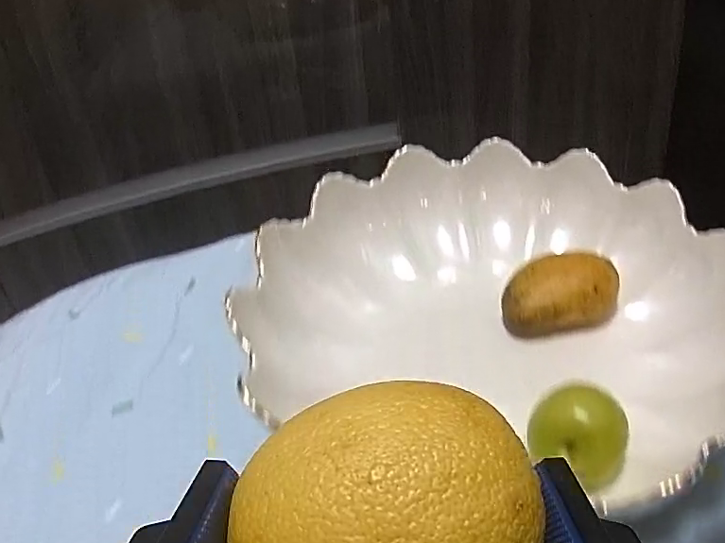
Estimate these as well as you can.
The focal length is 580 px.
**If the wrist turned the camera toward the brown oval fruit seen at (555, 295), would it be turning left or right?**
right

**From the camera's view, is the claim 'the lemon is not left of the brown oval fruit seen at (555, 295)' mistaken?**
yes

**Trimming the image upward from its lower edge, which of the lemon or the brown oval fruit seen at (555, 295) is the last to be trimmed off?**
the brown oval fruit

